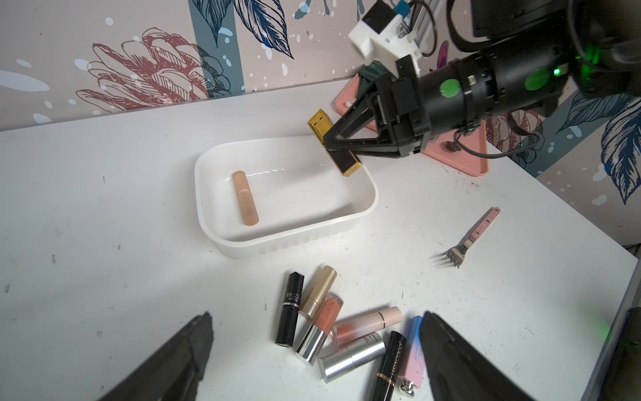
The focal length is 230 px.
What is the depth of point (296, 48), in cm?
57.8
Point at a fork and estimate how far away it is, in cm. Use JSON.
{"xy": [455, 254], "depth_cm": 36.7}
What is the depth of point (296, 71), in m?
0.61
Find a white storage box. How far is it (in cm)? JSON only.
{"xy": [310, 202], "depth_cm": 37.9}
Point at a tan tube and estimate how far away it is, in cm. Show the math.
Location: (245, 199)
Edge pixels: (237, 171), (252, 225)
Apparent span = sqrt((252 - 237)**2 + (225 - 171)**2) = 56 px
Real span ~ 9.0 cm
Distance = focal length * real span / apparent span = 230 * 9.0 / 56 = 37.0 cm
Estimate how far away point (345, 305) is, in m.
0.30
